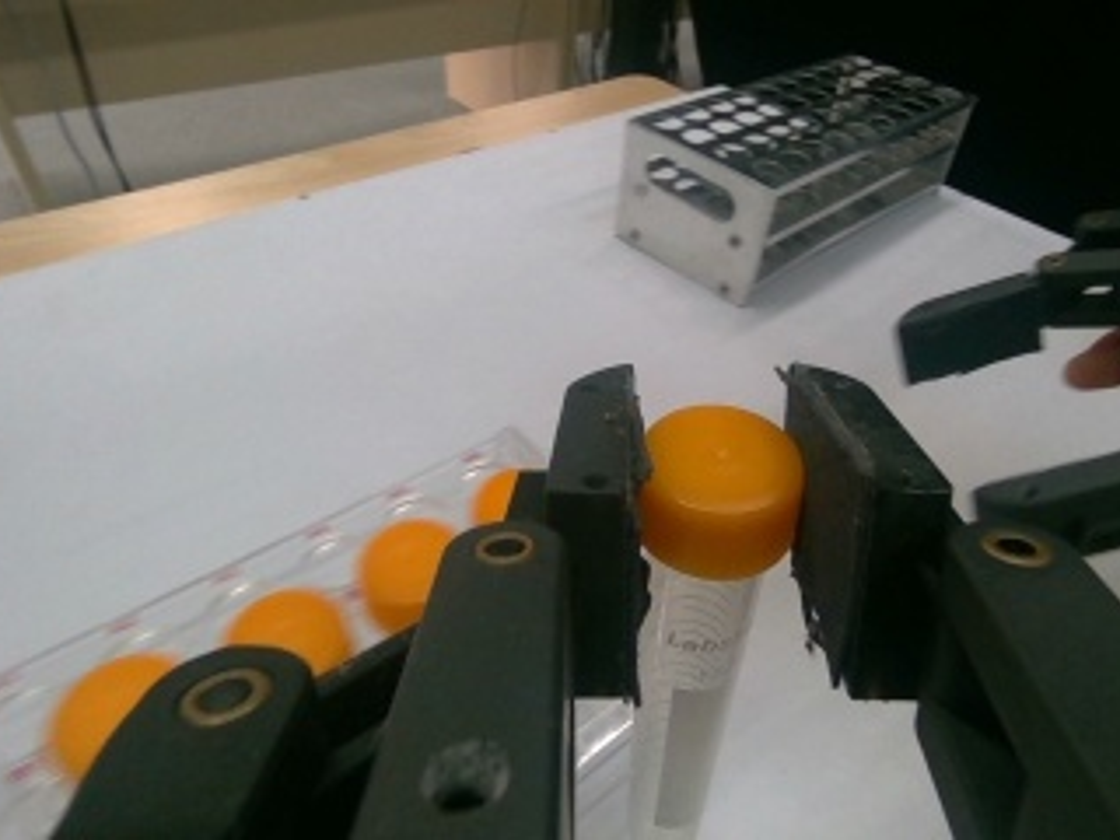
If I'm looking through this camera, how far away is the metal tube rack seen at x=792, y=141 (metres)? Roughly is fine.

around 0.43 m

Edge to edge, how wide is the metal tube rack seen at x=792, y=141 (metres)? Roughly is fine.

around 0.11 m

